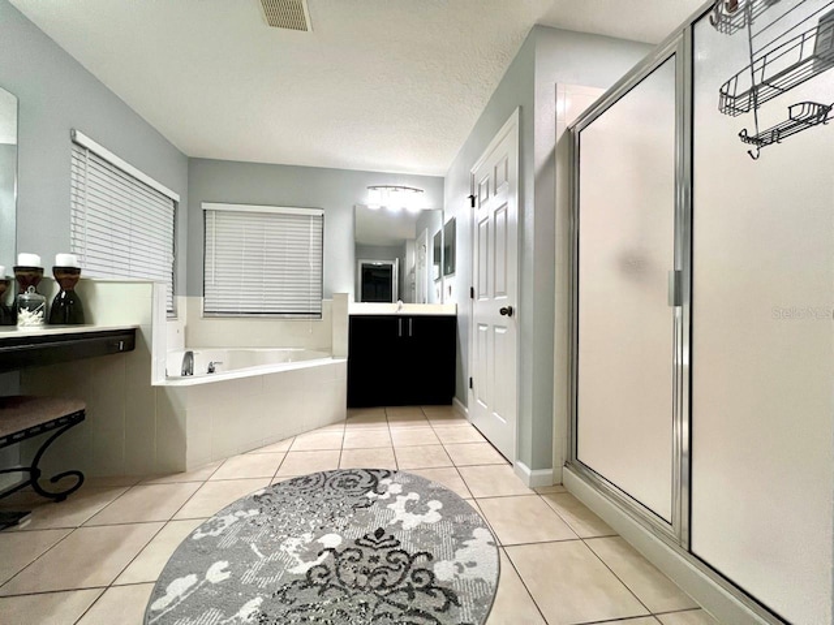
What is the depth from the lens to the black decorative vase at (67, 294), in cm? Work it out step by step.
Edges: (67, 267), (66, 325)
Real size parallel to the image plane: about 28.0 cm
Apparent size = sqrt((67 - 66)^2 + (325 - 267)^2) = 58 px
Focal length: about 350 px
Depth = focal length * real size / apparent size = 350 * 28.0 / 58 = 169.0 cm
